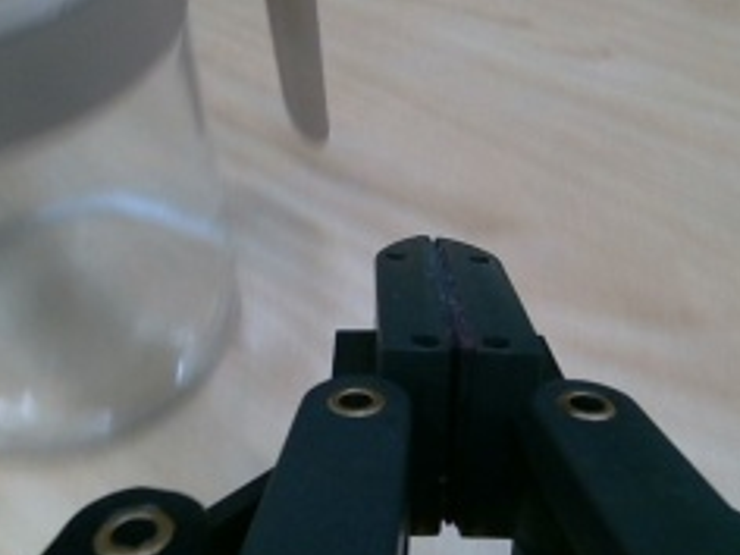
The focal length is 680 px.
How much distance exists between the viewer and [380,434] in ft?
0.221

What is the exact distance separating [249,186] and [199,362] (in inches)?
2.33

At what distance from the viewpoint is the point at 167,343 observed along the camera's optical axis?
16.1 centimetres

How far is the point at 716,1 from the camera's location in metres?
0.270

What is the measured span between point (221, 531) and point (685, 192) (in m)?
0.177

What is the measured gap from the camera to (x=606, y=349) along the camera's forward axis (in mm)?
162

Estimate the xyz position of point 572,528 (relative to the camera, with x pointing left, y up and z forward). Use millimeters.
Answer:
(-18, -22, 61)

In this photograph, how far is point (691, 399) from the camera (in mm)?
153

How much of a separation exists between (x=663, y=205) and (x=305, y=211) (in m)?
0.102

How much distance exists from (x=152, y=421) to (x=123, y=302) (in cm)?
3.5

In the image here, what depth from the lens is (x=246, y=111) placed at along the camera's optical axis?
218 mm

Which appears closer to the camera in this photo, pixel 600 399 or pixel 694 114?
pixel 600 399

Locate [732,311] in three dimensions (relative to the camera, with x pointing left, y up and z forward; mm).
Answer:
(-91, -9, 170)

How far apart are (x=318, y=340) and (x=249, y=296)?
0.022 m

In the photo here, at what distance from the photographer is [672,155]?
0.208 meters

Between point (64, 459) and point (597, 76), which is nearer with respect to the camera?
point (64, 459)

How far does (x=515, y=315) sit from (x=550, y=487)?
0.026m

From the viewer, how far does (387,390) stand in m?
0.074

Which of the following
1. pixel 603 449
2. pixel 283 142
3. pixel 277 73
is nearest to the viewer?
pixel 603 449

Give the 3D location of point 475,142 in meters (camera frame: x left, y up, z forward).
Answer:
(-0.032, 0.042, 0.210)

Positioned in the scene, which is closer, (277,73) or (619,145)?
(619,145)

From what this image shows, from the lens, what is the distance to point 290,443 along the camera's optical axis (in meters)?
0.066

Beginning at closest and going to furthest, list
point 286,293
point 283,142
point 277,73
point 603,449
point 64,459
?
point 603,449
point 64,459
point 286,293
point 283,142
point 277,73
